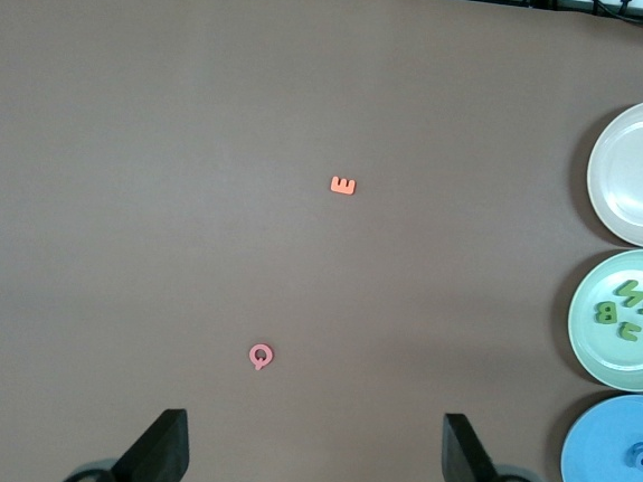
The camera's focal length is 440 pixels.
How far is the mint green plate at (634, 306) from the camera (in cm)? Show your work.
Real size ≈ 19.6 cm
Opposite edges: (632, 251), (632, 390)
Size in the image = 390 - 251 = 139 px
Distance = focal length * real size / size in the image = 440 * 19.6 / 139 = 62.0 cm
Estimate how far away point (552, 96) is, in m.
0.598
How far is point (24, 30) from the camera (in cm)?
61.1
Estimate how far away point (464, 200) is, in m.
0.611
